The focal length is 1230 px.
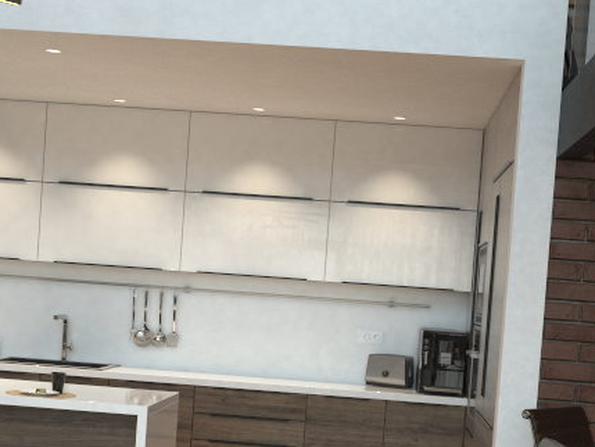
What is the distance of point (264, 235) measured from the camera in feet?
23.9

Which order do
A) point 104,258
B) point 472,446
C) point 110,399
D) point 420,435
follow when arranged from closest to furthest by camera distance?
point 110,399 < point 472,446 < point 420,435 < point 104,258

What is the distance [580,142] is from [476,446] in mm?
1973

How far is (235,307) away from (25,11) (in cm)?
278

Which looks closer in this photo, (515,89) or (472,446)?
(515,89)

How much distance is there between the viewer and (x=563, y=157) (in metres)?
5.08

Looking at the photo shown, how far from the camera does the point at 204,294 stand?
24.9ft

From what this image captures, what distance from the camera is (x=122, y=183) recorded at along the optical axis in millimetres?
7354

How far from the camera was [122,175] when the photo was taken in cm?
736

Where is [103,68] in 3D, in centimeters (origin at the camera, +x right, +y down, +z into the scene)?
(-95, -75, 612)

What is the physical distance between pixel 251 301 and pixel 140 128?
48.9 inches

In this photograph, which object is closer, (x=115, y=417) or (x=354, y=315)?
(x=115, y=417)

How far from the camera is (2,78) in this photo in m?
6.66

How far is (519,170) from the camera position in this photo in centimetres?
512

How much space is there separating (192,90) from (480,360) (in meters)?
2.07

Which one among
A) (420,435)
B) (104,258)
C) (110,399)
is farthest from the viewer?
(104,258)

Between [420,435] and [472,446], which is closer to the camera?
[472,446]

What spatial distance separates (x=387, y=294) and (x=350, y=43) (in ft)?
8.59

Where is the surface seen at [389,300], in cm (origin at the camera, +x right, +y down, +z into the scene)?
(56, 47, 752)

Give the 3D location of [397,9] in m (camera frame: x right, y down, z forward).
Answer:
(0.41, -0.88, 5.20)

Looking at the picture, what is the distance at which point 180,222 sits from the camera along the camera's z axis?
7.32m

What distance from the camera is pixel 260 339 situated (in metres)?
7.56

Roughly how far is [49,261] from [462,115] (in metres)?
2.58
